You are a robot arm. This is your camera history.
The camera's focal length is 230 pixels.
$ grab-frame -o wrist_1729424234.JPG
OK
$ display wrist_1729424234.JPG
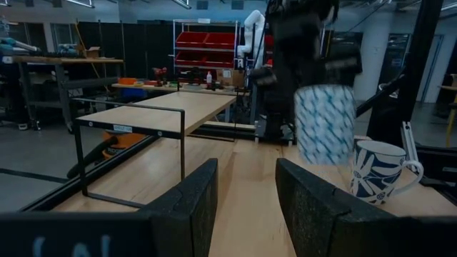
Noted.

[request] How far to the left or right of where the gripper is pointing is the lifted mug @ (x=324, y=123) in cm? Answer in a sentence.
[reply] That's 11.6 centimeters right.
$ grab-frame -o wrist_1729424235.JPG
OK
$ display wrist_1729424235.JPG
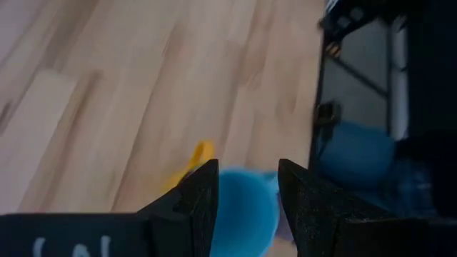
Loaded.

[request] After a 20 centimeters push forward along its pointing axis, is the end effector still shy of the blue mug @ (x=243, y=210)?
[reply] No
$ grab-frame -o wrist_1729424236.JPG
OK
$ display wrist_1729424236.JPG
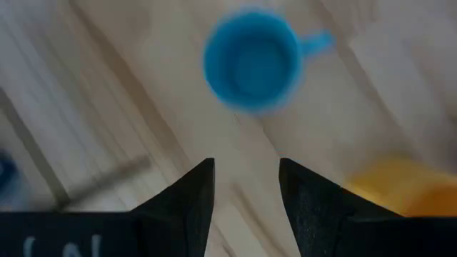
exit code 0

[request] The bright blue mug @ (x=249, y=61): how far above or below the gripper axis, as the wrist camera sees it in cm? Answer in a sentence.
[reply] Go 3.9 centimeters up.
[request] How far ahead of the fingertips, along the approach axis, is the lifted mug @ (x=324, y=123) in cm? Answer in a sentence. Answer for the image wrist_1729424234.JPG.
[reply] I'd say 19.7 centimeters.
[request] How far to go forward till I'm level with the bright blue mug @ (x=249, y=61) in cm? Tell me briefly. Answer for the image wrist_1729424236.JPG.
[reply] About 20.3 centimeters along the axis.
